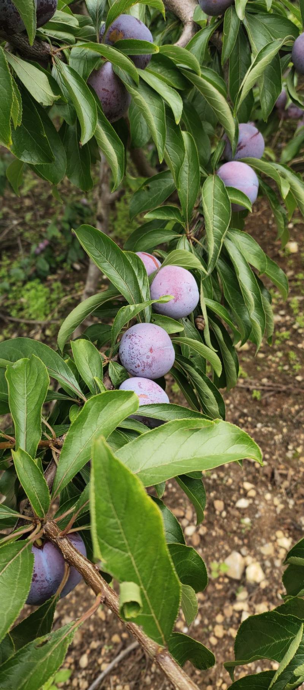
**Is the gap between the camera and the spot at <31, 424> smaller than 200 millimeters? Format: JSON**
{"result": false}

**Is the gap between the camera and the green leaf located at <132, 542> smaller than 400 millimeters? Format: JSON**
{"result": true}

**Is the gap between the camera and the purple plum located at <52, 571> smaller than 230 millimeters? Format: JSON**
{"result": false}

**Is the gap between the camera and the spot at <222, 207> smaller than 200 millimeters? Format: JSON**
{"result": false}

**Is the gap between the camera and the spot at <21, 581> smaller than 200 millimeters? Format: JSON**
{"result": false}

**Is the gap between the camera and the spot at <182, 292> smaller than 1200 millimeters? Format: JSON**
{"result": true}

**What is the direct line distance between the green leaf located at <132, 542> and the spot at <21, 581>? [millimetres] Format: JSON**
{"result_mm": 115}

